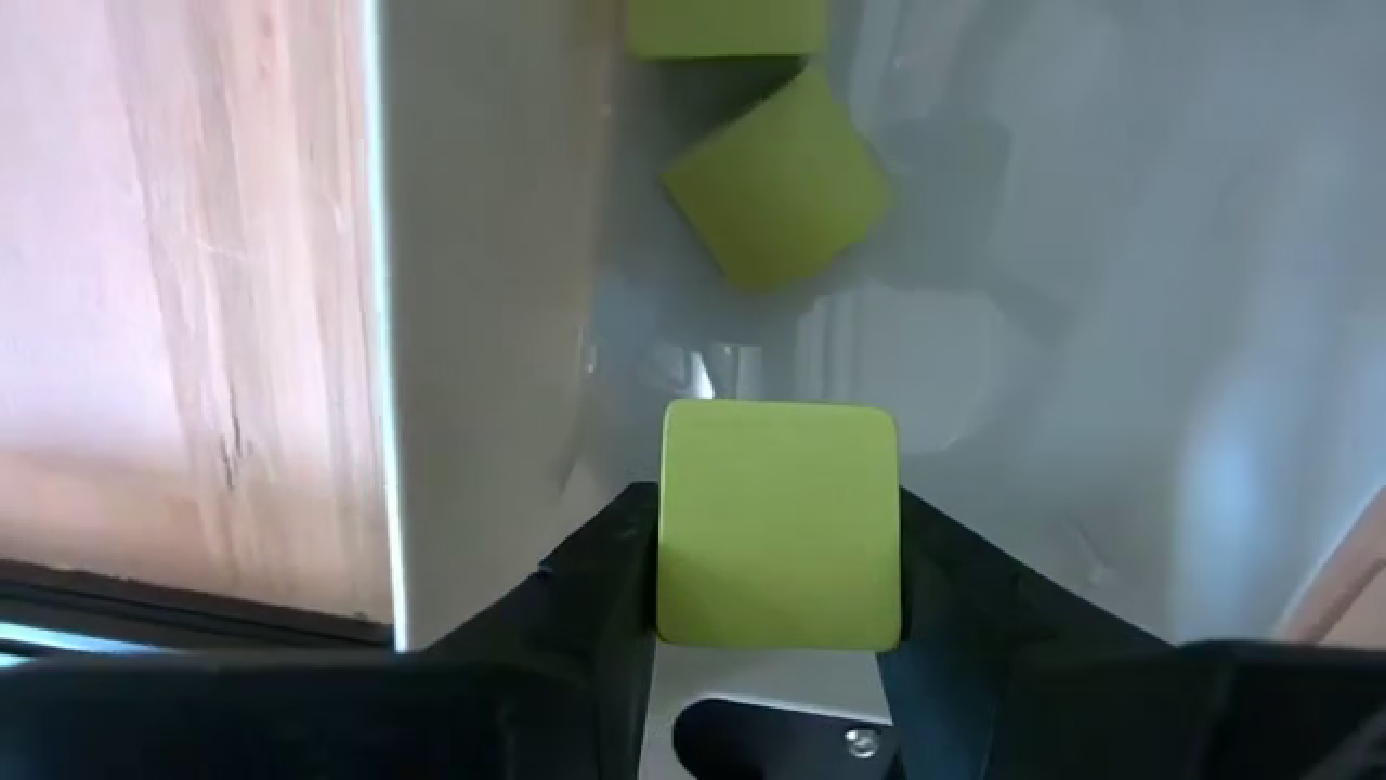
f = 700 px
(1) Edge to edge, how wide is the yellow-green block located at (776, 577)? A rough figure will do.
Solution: 3 cm
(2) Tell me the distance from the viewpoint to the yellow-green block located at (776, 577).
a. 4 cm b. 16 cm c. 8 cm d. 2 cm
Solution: c.
